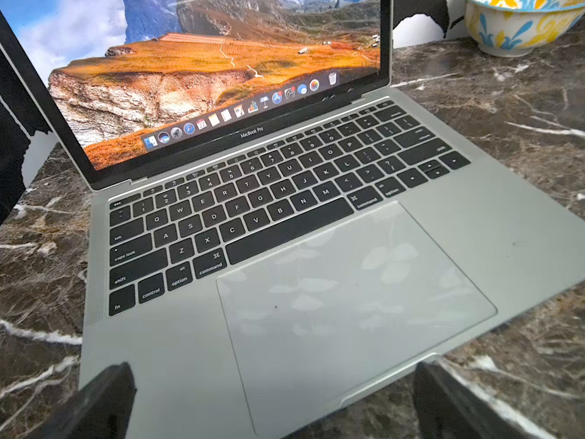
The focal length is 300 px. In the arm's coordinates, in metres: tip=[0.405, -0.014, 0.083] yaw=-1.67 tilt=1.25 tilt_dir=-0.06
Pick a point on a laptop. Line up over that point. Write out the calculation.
Laptop: at (313, 240)
Where the gripper would land: (291, 424)
Gap right in the picture ≈ 0.020 m
Gap up in the picture ≈ 0.100 m
Picture right, in the arm's axes = (cos(yaw), sin(yaw)) = (cos(-1.67), sin(-1.67)) = (-0.099, -0.995)
Picture up, in the arm's axes = (-sin(yaw), cos(yaw)) = (0.995, -0.099)
Move = gap right * picture right + gap up * picture up = 0.020 * (-0.099, -0.995) + 0.100 * (0.995, -0.099) = (0.098, -0.030) m
Target = tip + move = (0.405, -0.014) + (0.098, -0.030) = (0.503, -0.044) m
Length of the move = sqrt(0.098^2 + (-0.030)^2) = 0.102 m
Lined up already (within 0.02 m)? 0.102 >= 0.02, so no
